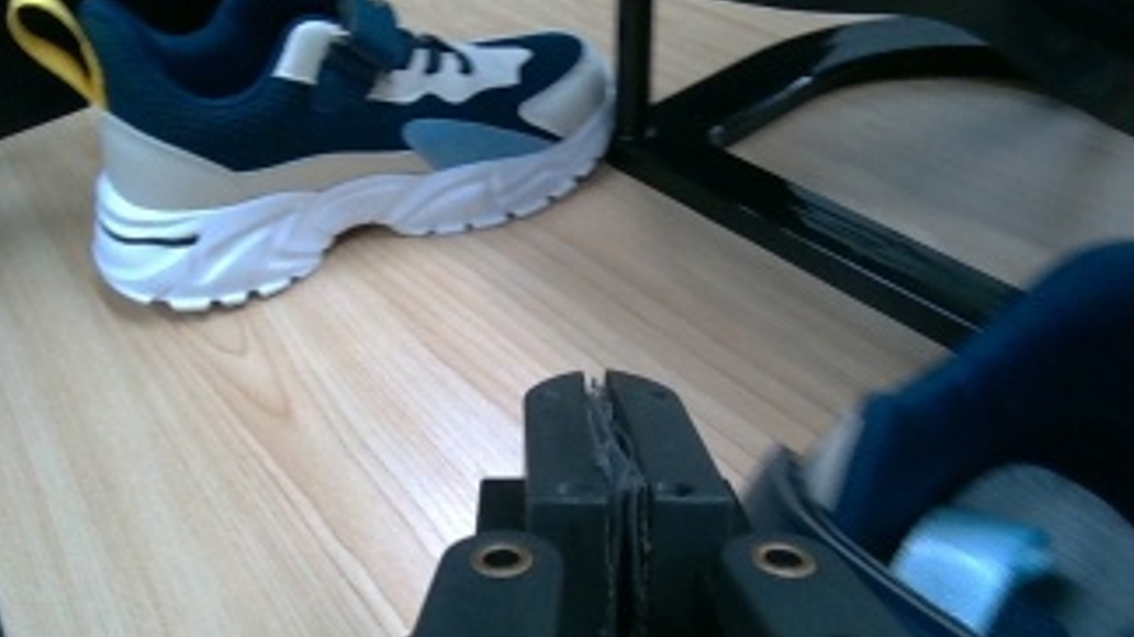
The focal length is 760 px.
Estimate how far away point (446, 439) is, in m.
0.247
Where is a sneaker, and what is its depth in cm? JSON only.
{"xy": [302, 120], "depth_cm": 26.9}
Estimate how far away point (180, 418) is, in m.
0.264
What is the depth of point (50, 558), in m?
0.230
